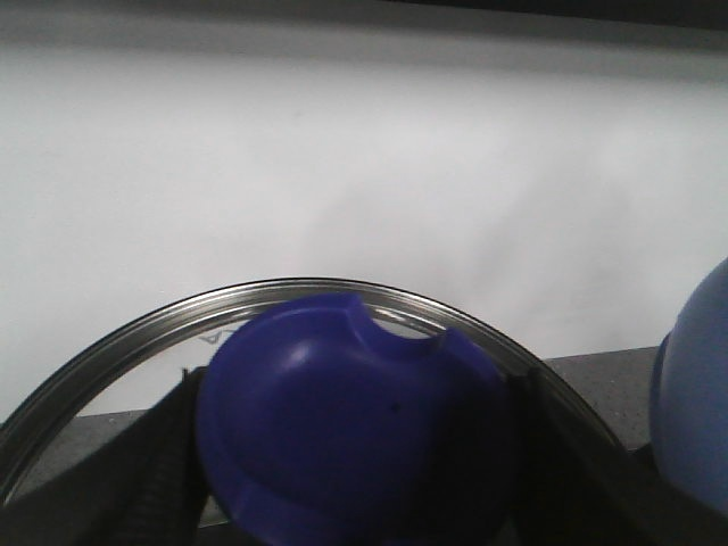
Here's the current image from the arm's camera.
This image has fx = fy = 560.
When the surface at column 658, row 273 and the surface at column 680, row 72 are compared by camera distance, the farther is the surface at column 658, row 273.
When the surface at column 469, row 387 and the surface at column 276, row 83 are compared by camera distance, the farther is the surface at column 276, row 83.
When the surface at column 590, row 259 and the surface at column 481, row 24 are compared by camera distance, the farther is the surface at column 590, row 259.
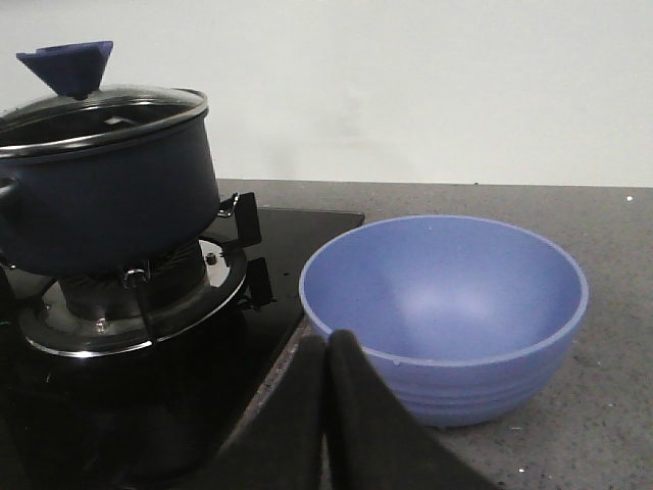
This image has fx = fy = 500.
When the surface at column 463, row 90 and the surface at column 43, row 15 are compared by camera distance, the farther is the surface at column 43, row 15.
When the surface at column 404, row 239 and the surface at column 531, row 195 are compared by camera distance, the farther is the surface at column 531, row 195.
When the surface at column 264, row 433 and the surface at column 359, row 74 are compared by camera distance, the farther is the surface at column 359, row 74.
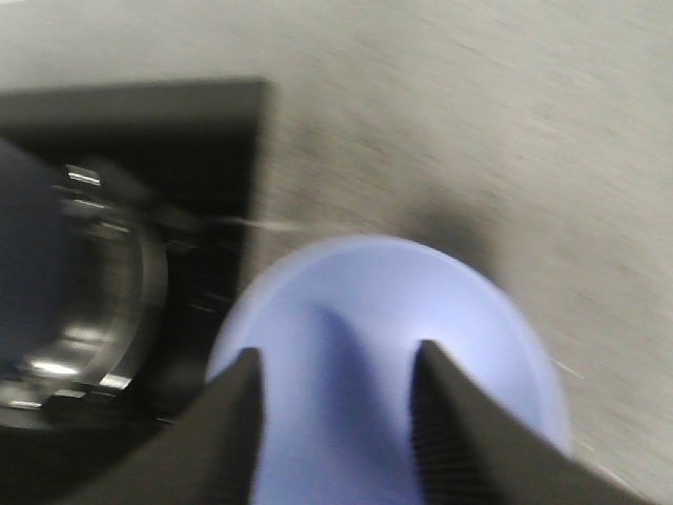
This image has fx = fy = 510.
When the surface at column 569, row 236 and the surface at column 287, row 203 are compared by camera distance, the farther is the surface at column 287, row 203.
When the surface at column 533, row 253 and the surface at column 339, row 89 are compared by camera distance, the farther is the surface at column 339, row 89.
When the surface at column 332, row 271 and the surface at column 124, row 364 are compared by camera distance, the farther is the surface at column 124, row 364.
